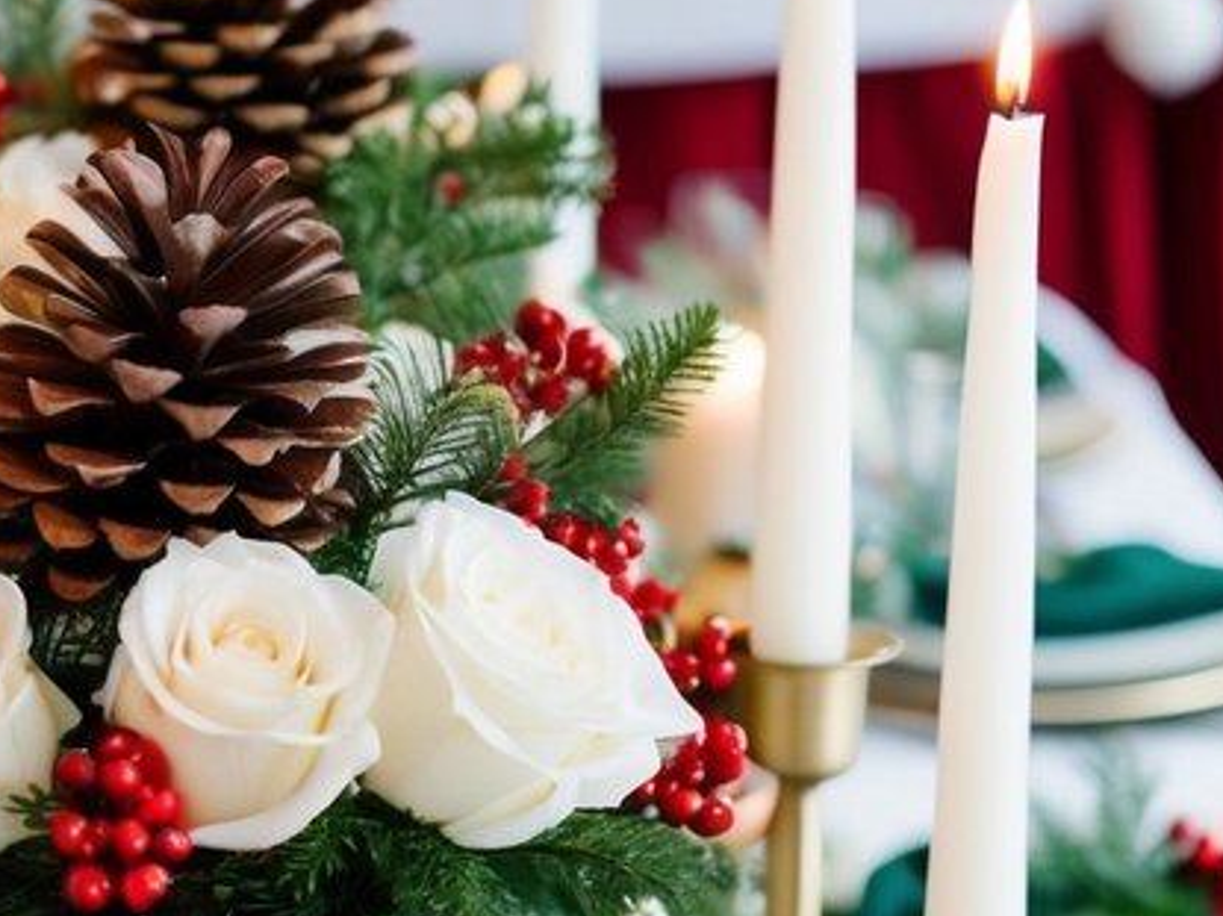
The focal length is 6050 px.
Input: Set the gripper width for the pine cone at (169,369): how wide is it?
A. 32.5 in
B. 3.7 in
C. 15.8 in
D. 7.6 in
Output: B
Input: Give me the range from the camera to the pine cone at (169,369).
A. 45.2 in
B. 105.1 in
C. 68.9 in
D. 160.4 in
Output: A
